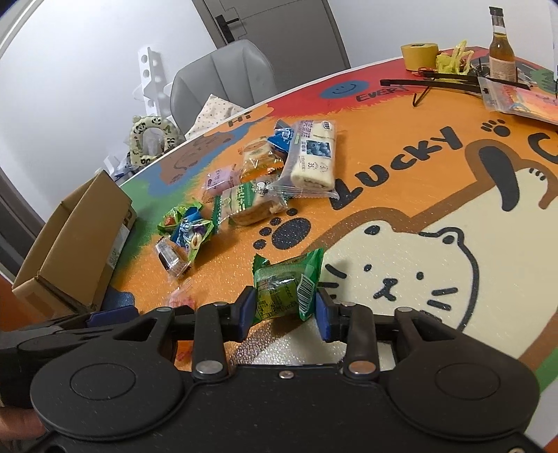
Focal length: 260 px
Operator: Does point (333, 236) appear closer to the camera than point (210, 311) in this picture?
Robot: no
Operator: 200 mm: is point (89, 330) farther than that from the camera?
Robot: no
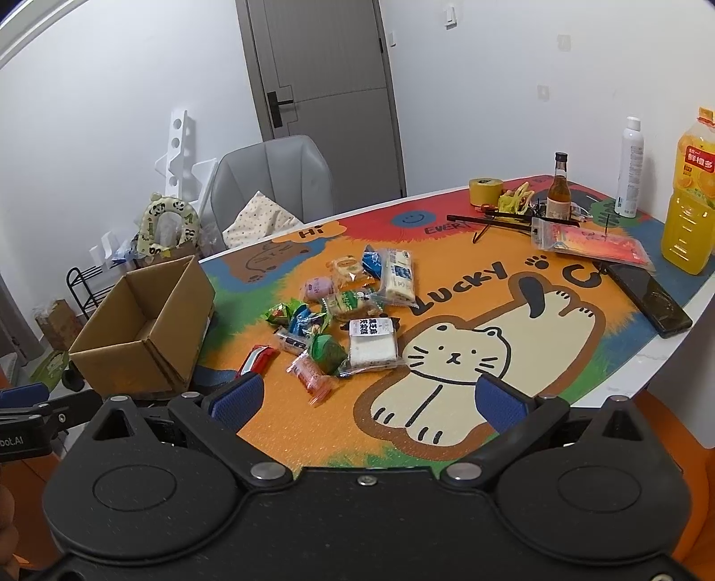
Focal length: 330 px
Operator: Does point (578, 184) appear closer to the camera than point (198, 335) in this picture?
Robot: no
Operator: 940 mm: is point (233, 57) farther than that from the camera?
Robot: yes
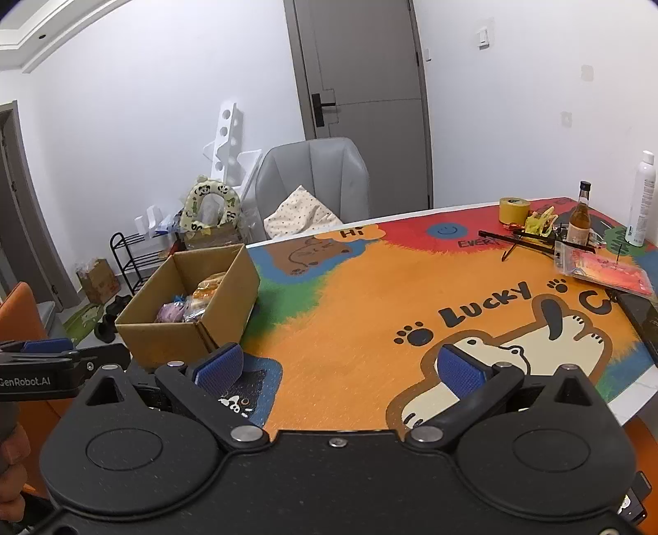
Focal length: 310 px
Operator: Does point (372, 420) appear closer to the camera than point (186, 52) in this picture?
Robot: yes
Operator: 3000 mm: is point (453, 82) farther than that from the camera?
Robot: no
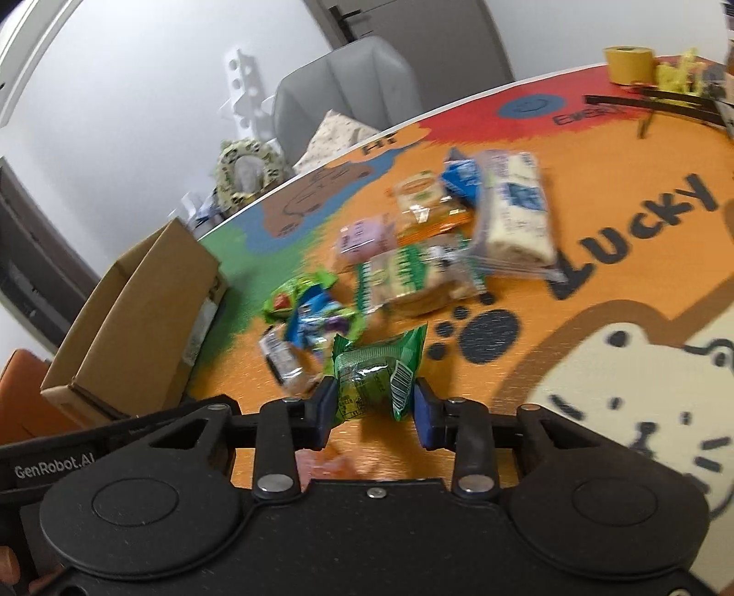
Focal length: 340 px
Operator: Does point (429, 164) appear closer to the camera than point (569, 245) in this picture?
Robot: no
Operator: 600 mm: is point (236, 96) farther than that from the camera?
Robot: yes
